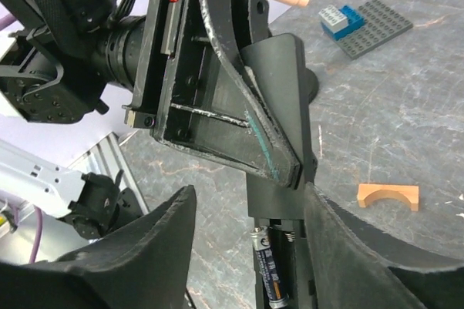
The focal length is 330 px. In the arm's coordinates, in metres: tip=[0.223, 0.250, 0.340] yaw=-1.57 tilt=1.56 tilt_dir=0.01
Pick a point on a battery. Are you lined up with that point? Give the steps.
Battery: pixel (277, 298)
Where the gripper would land, going straight down: (272, 220)
Offset right in the image: about -0.008 m
Offset up in the image: about -0.031 m
Image right, in the arm's axes = (cos(yaw), sin(yaw)) = (cos(-1.57), sin(-1.57)) = (0.001, -1.000)
Image up, in the arm's axes = (-sin(yaw), cos(yaw)) = (1.000, 0.001)
Move = offset right * image right + offset up * image up = -0.008 * (0.001, -1.000) + (-0.031) * (1.000, 0.001) = (-0.031, 0.008) m
Target = tip + move = (0.223, 0.250) + (-0.031, 0.008) = (0.192, 0.258) m
Distance to move = sqrt((-0.031)^2 + 0.008^2) = 0.032 m
Lined up (within 0.02 m)? 0.032 >= 0.02, so no
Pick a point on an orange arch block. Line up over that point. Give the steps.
Orange arch block: pixel (373, 191)
Where the gripper would land, going straight down: (272, 220)
Offset right in the image: about 0.052 m
Offset up in the image: about 0.159 m
Image right, in the arm's axes = (cos(yaw), sin(yaw)) = (cos(-1.57), sin(-1.57)) = (0.001, -1.000)
Image up, in the arm's axes = (-sin(yaw), cos(yaw)) = (1.000, 0.001)
Move = offset right * image right + offset up * image up = 0.052 * (0.001, -1.000) + 0.159 * (1.000, 0.001) = (0.159, -0.052) m
Target = tip + move = (0.223, 0.250) + (0.159, -0.052) = (0.382, 0.198) m
Distance to move = sqrt(0.159^2 + (-0.052)^2) = 0.167 m
Already lined up (within 0.02 m)? 0.167 >= 0.02, so no
